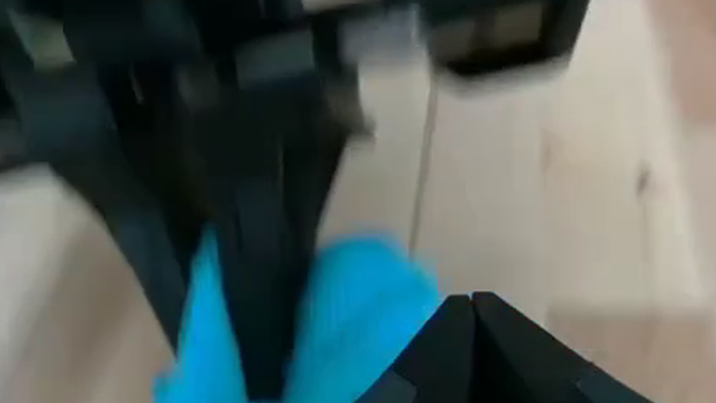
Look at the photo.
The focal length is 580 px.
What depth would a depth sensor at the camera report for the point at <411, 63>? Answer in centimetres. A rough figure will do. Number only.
26
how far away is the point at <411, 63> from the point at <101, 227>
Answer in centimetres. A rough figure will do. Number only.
14
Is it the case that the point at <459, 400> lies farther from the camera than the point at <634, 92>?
Nope
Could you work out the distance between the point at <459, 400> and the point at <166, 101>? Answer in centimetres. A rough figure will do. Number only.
10
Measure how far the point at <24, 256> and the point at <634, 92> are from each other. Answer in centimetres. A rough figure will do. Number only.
24
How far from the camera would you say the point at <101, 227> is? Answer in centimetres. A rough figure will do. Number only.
23
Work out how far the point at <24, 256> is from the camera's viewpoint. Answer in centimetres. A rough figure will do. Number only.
23
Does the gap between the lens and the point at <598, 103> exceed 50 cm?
Nope
